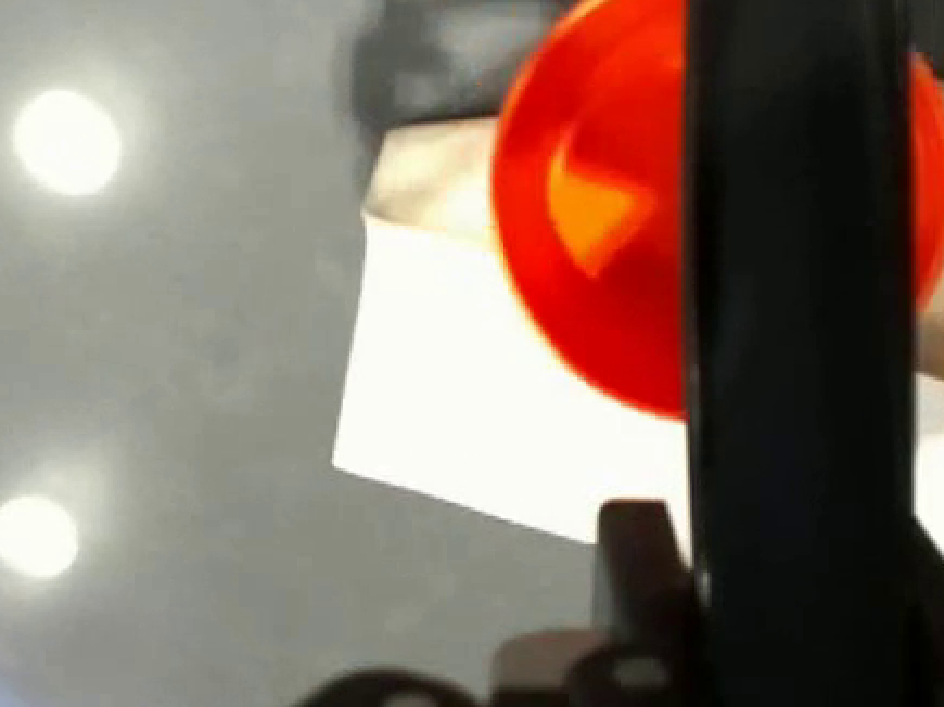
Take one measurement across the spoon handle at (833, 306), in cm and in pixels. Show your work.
Actual span ~ 1.9 cm
Opposite edges: (689, 308), (913, 305)
Span in pixels = sqrt((913 - 689)**2 + (308 - 305)**2) = 224 px
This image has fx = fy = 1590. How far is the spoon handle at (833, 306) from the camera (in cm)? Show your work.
Distance = focal length * actual span / span in pixels = 1590 * 1.9 / 224 = 13.5 cm
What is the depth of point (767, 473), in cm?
13.5
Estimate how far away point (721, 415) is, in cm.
13.5
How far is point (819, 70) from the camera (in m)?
0.13
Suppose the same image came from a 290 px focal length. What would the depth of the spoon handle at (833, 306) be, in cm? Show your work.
Distance = focal length * actual span / span in pixels = 290 * 1.9 / 224 = 2.5 cm
